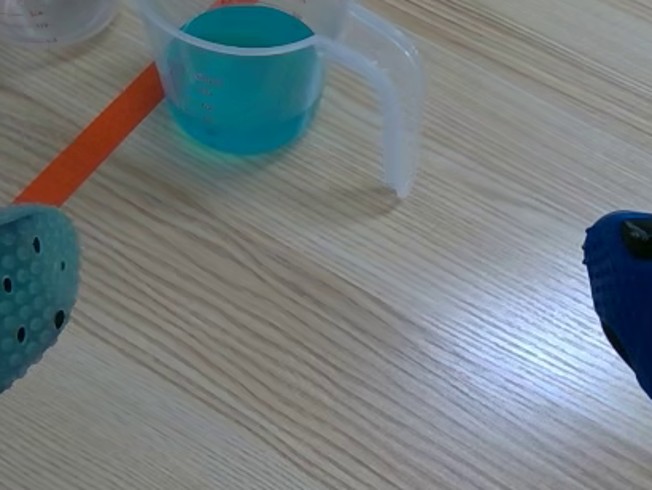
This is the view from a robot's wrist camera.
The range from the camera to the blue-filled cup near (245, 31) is 314 millimeters.
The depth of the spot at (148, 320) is 289 millimeters.
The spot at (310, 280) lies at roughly 298 millimeters from the camera.
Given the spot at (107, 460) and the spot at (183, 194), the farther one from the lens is the spot at (183, 194).
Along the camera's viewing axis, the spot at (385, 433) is 272 millimeters out.
